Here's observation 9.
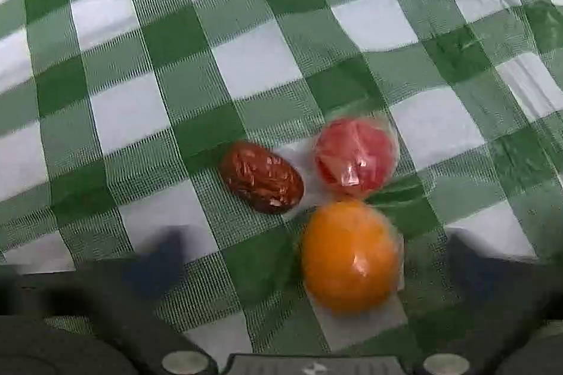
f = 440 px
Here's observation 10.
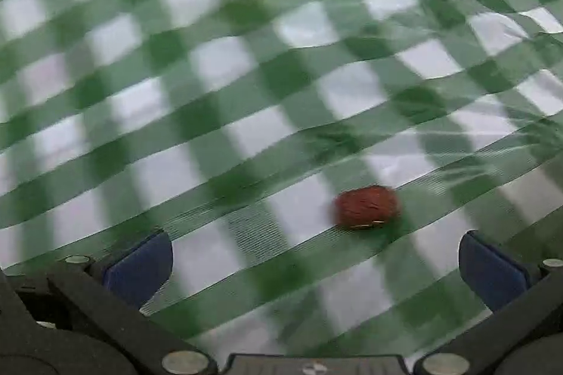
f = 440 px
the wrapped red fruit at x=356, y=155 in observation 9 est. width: 34 mm
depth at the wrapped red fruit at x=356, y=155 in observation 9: 164 mm
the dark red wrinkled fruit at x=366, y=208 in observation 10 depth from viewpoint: 226 mm
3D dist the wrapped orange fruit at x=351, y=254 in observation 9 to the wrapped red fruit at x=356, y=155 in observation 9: 38 mm
